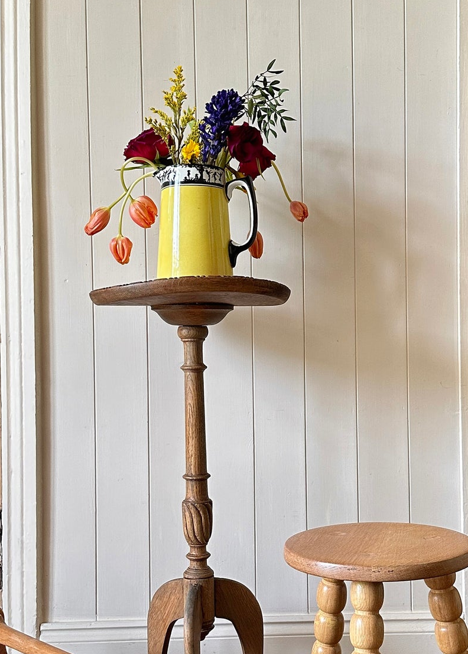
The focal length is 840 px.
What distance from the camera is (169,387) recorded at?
1629mm

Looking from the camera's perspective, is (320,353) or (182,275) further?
(320,353)

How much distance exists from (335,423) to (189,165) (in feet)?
1.93

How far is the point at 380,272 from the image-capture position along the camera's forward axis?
165 centimetres

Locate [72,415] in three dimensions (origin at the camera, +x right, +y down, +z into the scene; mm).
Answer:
(-313, 173, 1623)

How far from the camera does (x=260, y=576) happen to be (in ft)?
5.32

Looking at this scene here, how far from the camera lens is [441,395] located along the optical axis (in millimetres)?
1649

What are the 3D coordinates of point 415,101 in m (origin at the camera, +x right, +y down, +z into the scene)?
(0.35, -0.44, 1.66)

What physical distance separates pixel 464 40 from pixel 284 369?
72 cm

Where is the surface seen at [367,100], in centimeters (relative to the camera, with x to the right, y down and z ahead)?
(26, -44, 166)

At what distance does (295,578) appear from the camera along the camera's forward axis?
162 centimetres

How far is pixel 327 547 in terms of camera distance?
1.23 m

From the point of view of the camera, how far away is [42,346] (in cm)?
163

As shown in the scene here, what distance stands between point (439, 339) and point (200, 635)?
2.38 ft

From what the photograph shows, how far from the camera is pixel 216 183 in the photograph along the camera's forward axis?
1.39 meters

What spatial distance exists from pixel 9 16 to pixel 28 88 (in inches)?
5.5

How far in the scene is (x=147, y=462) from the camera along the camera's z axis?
1.62m

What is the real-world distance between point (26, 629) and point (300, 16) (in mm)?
1293

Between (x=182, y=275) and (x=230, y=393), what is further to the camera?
(x=230, y=393)

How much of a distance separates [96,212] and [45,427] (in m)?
0.46
